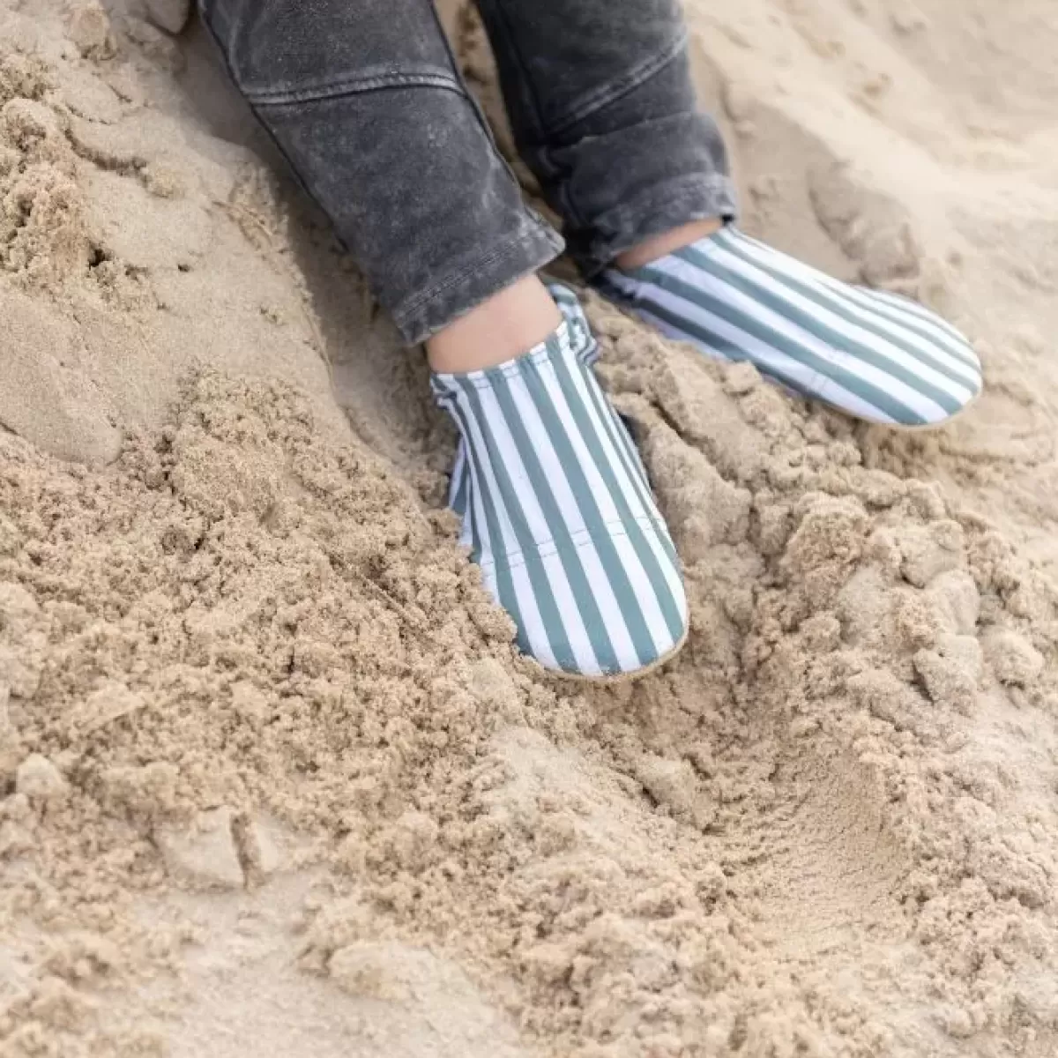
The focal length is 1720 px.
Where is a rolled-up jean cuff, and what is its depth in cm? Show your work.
Pixel: (475, 281)
Edges: (397, 328), (555, 233)
Size in pixels = sqrt((555 - 397)^2 + (328 - 233)^2) = 184 px
Actual size: about 5.9 cm
Depth = focal length * actual size / size in pixels = 1720 * 5.9 / 184 = 55.2 cm
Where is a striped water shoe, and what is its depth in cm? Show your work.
Pixel: (562, 508)
Edges: (511, 361), (622, 676)
Size in pixels = sqrt((622 - 511)^2 + (676 - 361)^2) = 334 px
Actual size: about 10.3 cm
Depth = focal length * actual size / size in pixels = 1720 * 10.3 / 334 = 53.0 cm
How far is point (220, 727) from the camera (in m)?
0.458
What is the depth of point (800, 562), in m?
0.533
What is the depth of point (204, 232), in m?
0.541
